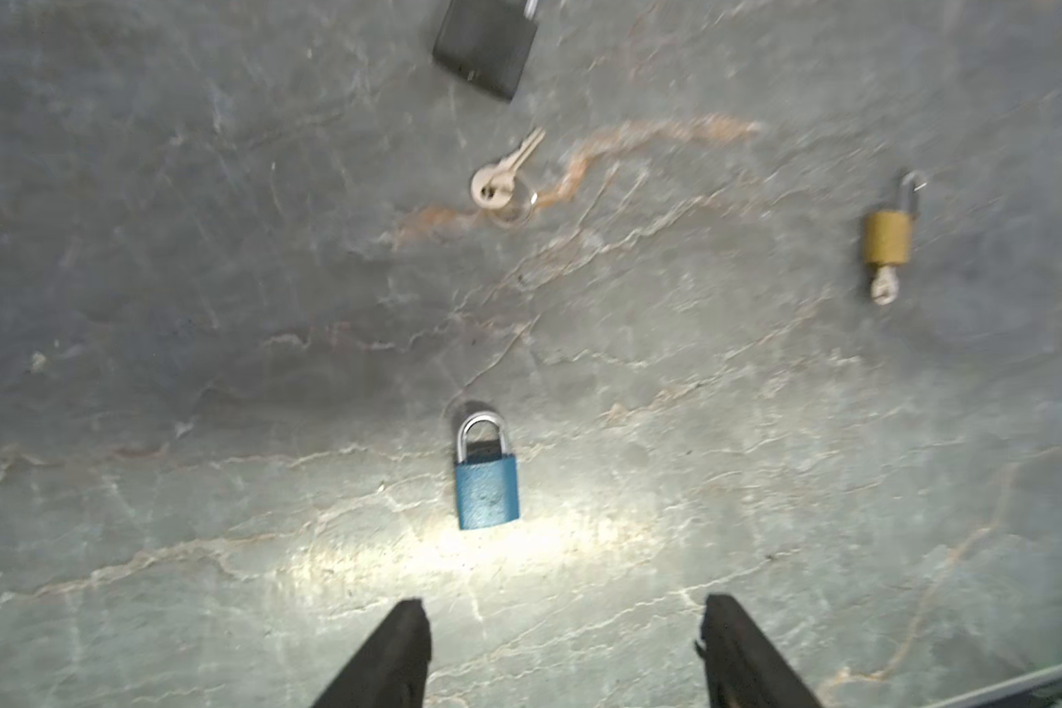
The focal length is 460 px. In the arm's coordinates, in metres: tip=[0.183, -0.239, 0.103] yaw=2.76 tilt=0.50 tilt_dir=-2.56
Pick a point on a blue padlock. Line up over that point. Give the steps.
Blue padlock: pixel (487, 477)
Where the gripper would land: (482, 487)
Gap right in the image ≈ 0.002 m
Gap up in the image ≈ 0.003 m
Image right, in the arm's axes = (cos(yaw), sin(yaw)) = (cos(2.76), sin(2.76)) = (-0.928, 0.372)
Image up, in the arm's axes = (-sin(yaw), cos(yaw)) = (-0.372, -0.928)
Move = gap right × image right + gap up × image up = 0.002 × (-0.928, 0.372) + 0.003 × (-0.372, -0.928) = (-0.003, -0.002) m
Goal = tip + move = (0.183, -0.239) + (-0.003, -0.002) = (0.180, -0.241) m
Distance to move = √((-0.003)² + (-0.002)²) = 0.004 m
Lined up already (within 0.02 m)? 0.004 < 0.02, so yes
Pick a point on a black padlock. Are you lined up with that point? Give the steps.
Black padlock: pixel (487, 33)
Where the gripper would land: (482, 487)
Gap right in the image ≈ 0.003 m
Gap up in the image ≈ 0.161 m
Image right, in the arm's axes = (cos(yaw), sin(yaw)) = (cos(2.76), sin(2.76)) = (-0.928, 0.372)
Image up, in the arm's axes = (-sin(yaw), cos(yaw)) = (-0.372, -0.928)
Move = gap right × image right + gap up × image up = 0.003 × (-0.928, 0.372) + 0.161 × (-0.372, -0.928) = (-0.063, -0.148) m
Goal = tip + move = (0.183, -0.239) + (-0.063, -0.148) = (0.120, -0.387) m
Distance to move = √((-0.063)² + (-0.148)²) = 0.161 m
Lined up (within 0.02 m)? 0.161 ≥ 0.02, so no
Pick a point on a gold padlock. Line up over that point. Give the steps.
Gold padlock: pixel (889, 228)
Where the gripper would land: (482, 487)
Gap right in the image ≈ 0.207 m
Gap up in the image ≈ 0.106 m
Image right, in the arm's axes = (cos(yaw), sin(yaw)) = (cos(2.76), sin(2.76)) = (-0.928, 0.372)
Image up, in the arm's axes = (-sin(yaw), cos(yaw)) = (-0.372, -0.928)
Move = gap right × image right + gap up × image up = 0.207 × (-0.928, 0.372) + 0.106 × (-0.372, -0.928) = (-0.232, -0.021) m
Goal = tip + move = (0.183, -0.239) + (-0.232, -0.021) = (-0.049, -0.260) m
Distance to move = √((-0.232)² + (-0.021)²) = 0.233 m
Lined up already (within 0.02 m)? 0.233 ≥ 0.02, so no
